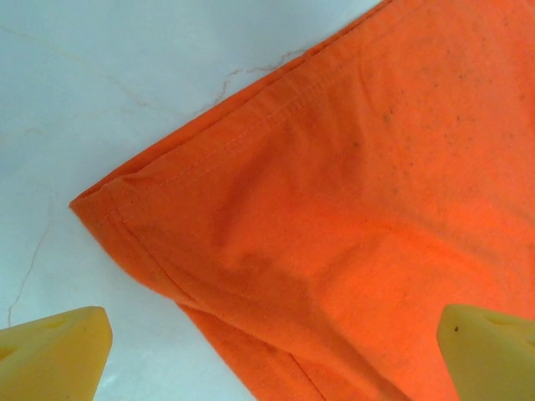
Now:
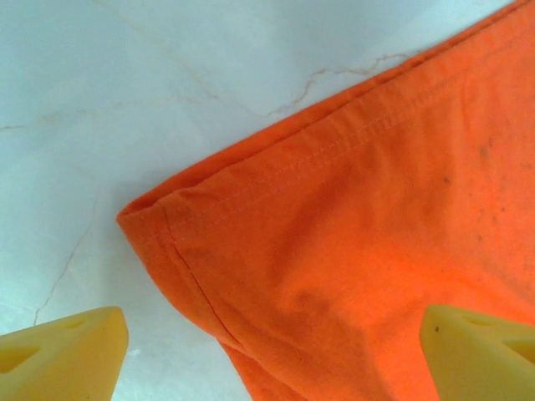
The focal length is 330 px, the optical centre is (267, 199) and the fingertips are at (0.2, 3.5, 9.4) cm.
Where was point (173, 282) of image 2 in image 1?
[127, 254]
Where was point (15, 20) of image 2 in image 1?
out of view
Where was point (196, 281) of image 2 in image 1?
[147, 251]
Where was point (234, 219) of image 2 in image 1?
[175, 198]
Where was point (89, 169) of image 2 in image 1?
[41, 178]
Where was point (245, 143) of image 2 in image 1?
[176, 134]
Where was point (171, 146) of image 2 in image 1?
[110, 148]
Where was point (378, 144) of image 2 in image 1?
[293, 122]
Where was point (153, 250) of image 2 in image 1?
[105, 228]
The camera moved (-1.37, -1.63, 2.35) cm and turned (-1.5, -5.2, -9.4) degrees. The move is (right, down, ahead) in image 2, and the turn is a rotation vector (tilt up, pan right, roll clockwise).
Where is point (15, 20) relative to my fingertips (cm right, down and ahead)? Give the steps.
Same point in image 1: out of view, so can't triangulate
Estimated depth ≈ 10.7 cm
Right of the camera ≈ -8.3 cm
Down from the camera ≈ -5.9 cm
From the fingertips = (right, down, depth) − fingertips = (-8.3, -5.9, 10.7) − (0.2, 3.5, 9.4) = (-8.5, -9.4, 1.3) cm
Between the fingers? no
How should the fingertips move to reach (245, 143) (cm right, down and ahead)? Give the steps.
Same point in image 1: (176, 134)
Lens distortion: small
Without the rotation = (176, 134) rotated by (1.5, 5.2, 9.4) degrees = (219, 115)
Shift in y = 115 − 143 = -28 px
Pixels from centre = 115 − 199 = -84 px
Depth = (focal length × move down − pixels from centre × move ahead) / shift = (330 × (-1.63) − (-84) × 2.35) / (-28) = (-537.9 − (-197.4)) / (-28) = -340.5 / (-28) = 12.2 cm
Right of the camera = (x − centre x) × depth / focal length = (245 − 267) × 12.2 / 330 = -0.8 cm
Down from the camera = (y − centre y) × depth / focal length = (143 − 199) × 12.2 / 330 = -2.1 cm
From the fingertips = (right, down, depth) − fingertips = (-0.8, -2.1, 12.2) − (0.2, 3.5, 9.4) = (-1.0, -5.6, 2.8) cm
Between the fingers? no
